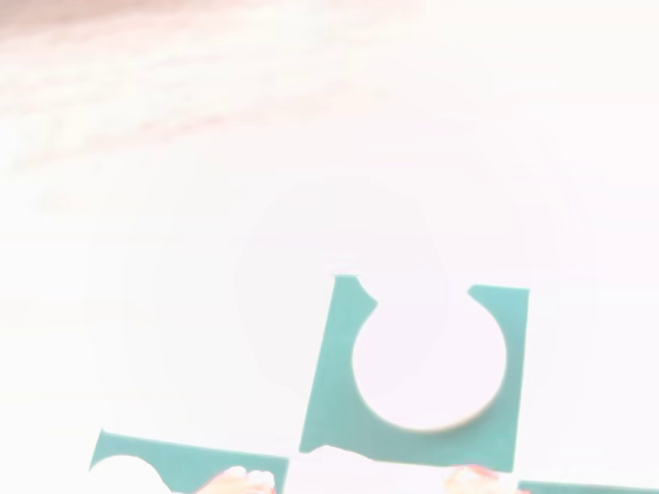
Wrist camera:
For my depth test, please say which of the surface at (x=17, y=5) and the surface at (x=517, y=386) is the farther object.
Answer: the surface at (x=17, y=5)
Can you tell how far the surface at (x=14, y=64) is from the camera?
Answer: 23.6 centimeters
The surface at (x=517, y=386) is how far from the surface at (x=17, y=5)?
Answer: 19.3 centimeters
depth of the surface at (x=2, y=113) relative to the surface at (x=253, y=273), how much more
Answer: 4.6 centimeters
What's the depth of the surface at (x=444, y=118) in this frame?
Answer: 19.5 centimeters
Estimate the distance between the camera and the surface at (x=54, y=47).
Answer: 23.7 centimeters
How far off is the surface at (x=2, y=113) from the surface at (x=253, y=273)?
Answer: 9.5 centimeters
